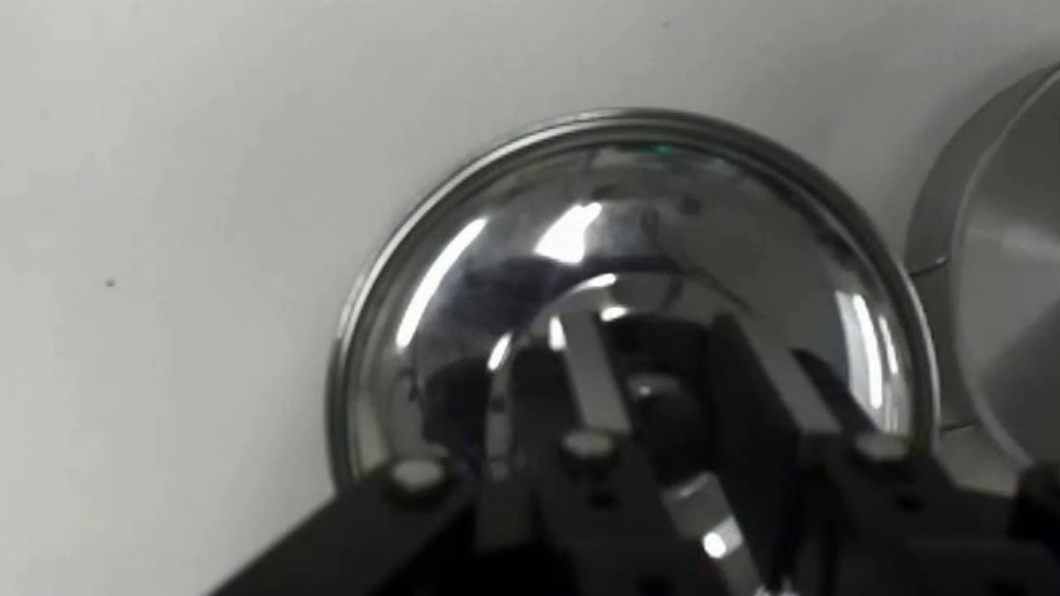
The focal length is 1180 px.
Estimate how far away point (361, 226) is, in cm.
25.1
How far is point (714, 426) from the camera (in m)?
0.171
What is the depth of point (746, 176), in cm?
18.3
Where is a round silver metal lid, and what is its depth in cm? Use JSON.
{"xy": [637, 210], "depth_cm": 18.4}
